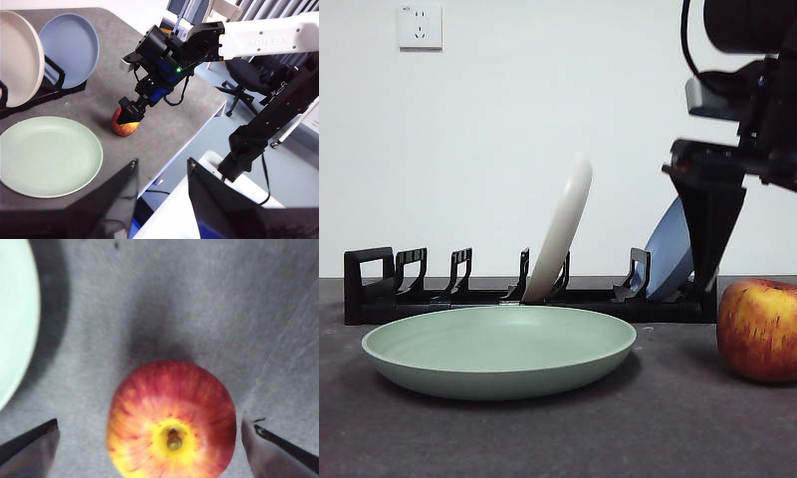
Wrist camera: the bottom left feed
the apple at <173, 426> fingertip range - 1.2 cm
